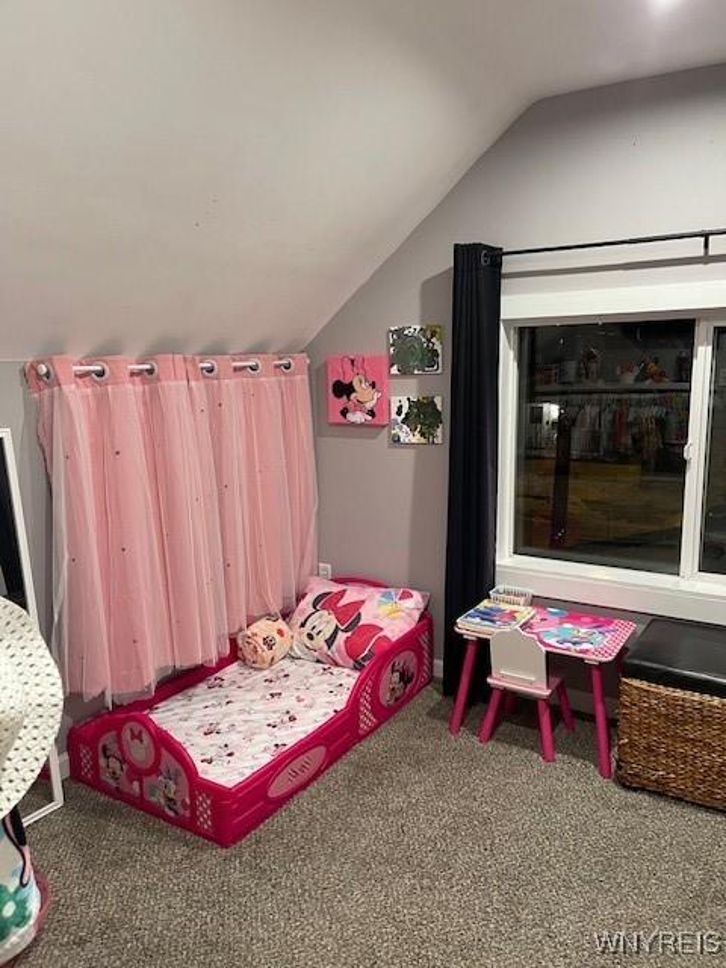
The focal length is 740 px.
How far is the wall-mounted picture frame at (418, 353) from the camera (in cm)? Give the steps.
Edge pixels: (387, 350), (442, 350)
Real size ≈ 23.8 cm
Apparent size = 442 - 387 = 55 px
Distance = focal length · real size / apparent size = 740 · 23.8 / 55 = 320.2 cm
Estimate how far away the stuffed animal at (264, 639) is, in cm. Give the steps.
Edge pixels: (236, 642), (292, 642)
Real size ≈ 23.5 cm
Apparent size = 292 - 236 = 56 px
Distance = focal length · real size / apparent size = 740 · 23.5 / 56 = 310.5 cm
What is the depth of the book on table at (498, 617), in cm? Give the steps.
Edge pixels: (460, 616), (527, 621)
Real size ≈ 26.1 cm
Apparent size = √((527 - 460)² + (621 - 616)²) = 67 px
Distance = focal length · real size / apparent size = 740 · 26.1 / 67 = 288.3 cm
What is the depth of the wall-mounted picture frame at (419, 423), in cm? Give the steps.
Edge pixels: (390, 420), (443, 420)
Real size ≈ 23.3 cm
Apparent size = 443 - 390 = 53 px
Distance = focal length · real size / apparent size = 740 · 23.3 / 53 = 325.3 cm
